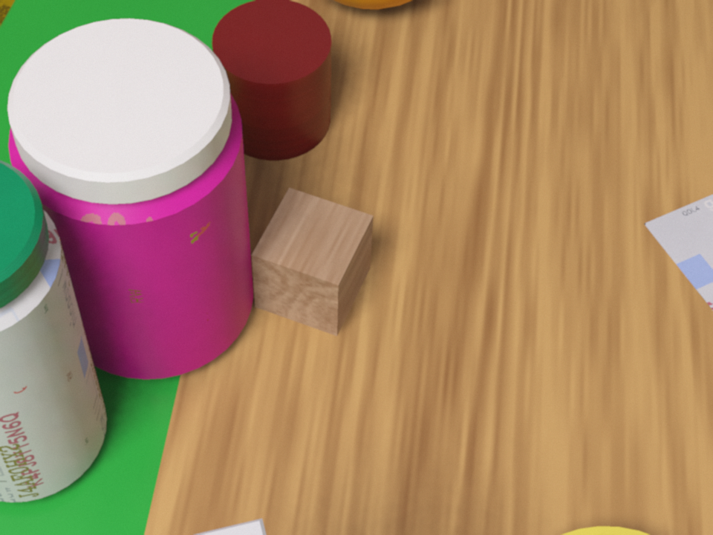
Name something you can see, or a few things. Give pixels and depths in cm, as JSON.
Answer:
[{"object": "block", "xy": [312, 261], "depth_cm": 49.9}, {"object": "jar", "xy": [140, 190], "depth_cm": 41.5}]

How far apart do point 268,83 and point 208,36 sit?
9.6 centimetres

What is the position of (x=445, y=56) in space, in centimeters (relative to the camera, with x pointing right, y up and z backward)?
(4.2, 9.9, -61.3)

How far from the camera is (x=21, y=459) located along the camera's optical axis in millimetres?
447

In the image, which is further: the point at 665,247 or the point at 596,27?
the point at 596,27

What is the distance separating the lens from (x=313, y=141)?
574mm

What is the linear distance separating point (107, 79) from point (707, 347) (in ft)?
0.847

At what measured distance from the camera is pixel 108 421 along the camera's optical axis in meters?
0.498

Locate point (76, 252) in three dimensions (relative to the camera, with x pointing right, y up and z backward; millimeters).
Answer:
(-94, 5, -440)

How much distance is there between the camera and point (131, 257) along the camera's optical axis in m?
0.437

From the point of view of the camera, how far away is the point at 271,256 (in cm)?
50.0

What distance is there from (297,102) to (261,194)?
0.044m

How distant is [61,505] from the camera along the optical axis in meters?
0.478

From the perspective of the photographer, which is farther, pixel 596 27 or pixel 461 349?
pixel 596 27

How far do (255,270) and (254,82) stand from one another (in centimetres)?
8.1

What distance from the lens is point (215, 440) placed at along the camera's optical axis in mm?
494

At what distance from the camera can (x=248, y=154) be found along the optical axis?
22.61 inches

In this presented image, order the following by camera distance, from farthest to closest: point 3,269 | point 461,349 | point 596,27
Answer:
point 596,27 > point 461,349 > point 3,269
